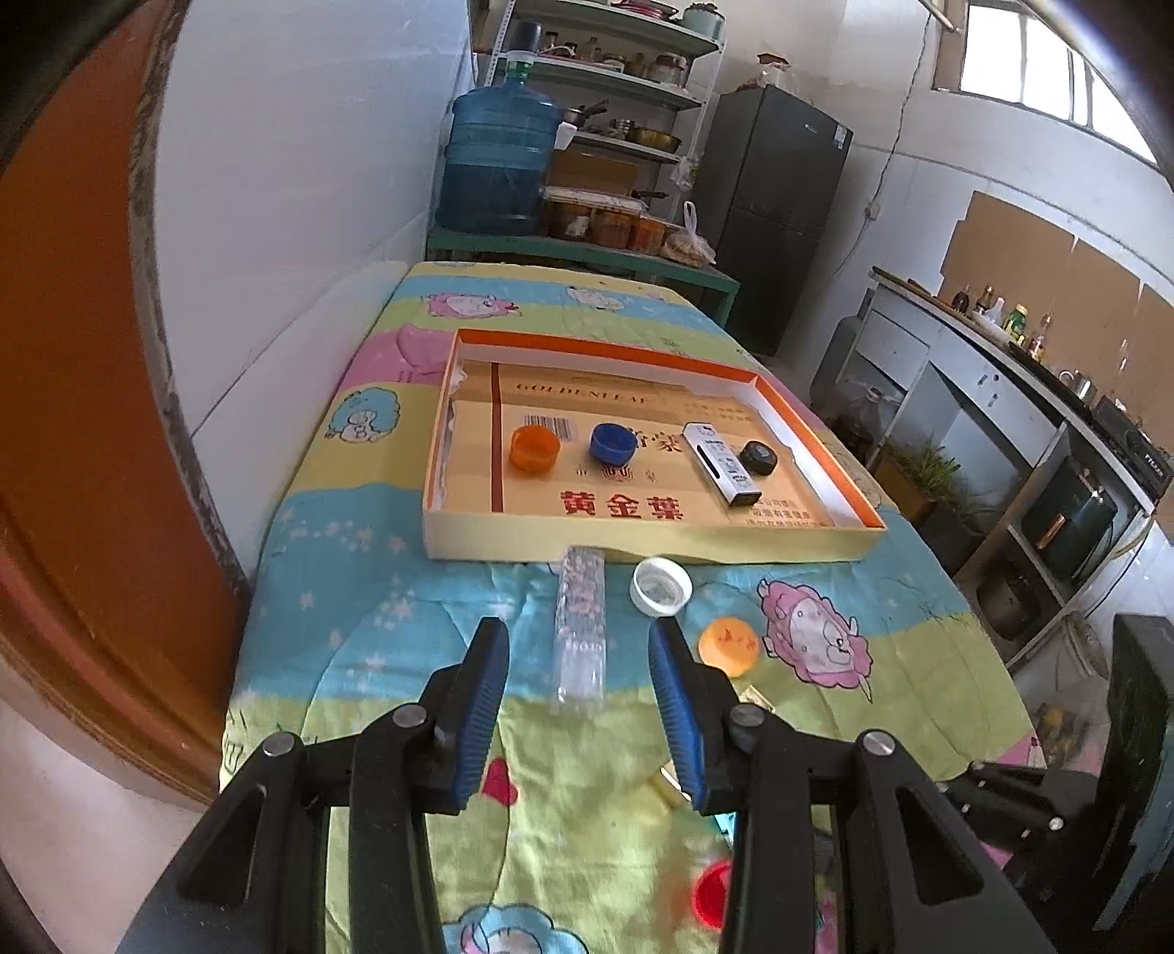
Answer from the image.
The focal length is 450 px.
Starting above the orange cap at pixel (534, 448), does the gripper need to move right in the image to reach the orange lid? Yes.
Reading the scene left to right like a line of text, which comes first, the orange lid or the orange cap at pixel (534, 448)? The orange cap.
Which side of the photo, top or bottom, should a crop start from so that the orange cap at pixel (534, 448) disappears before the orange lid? Top.
